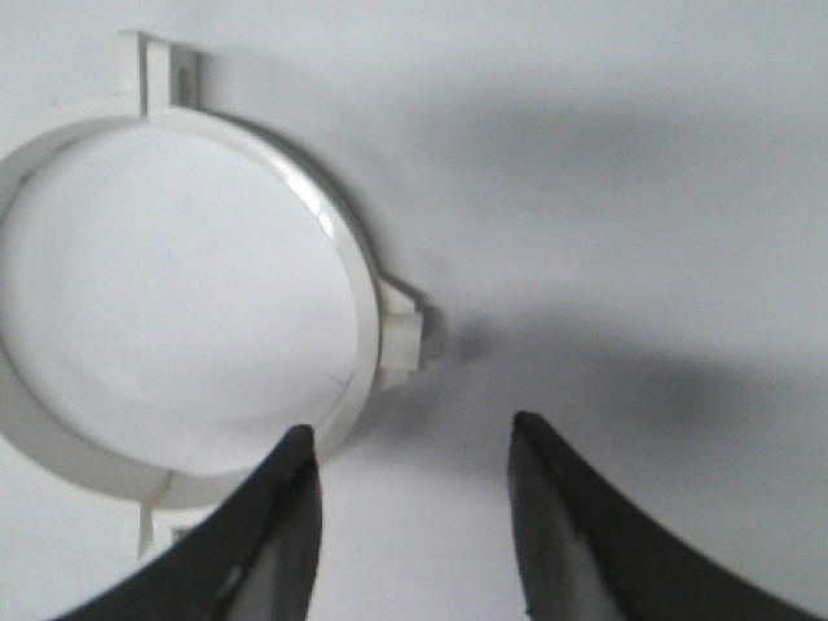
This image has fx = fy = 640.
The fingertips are 77mm off the table.
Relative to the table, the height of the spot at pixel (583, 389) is 0mm.
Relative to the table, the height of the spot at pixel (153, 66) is 19mm.
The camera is 183mm above the table.
